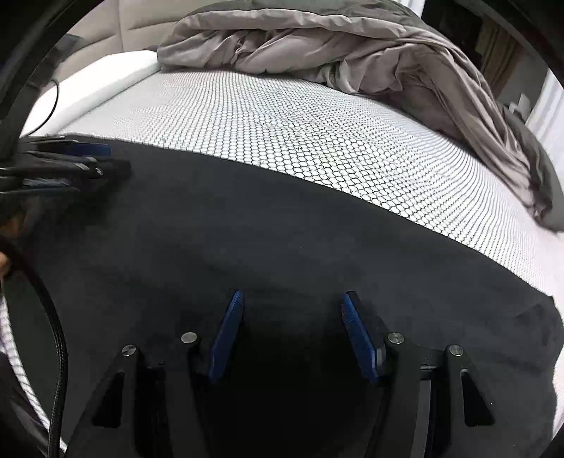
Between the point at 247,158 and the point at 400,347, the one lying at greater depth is the point at 247,158.
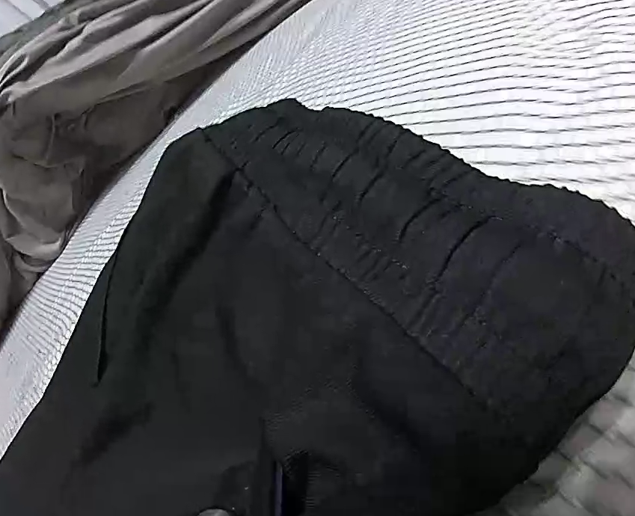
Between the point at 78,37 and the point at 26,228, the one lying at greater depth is the point at 26,228.
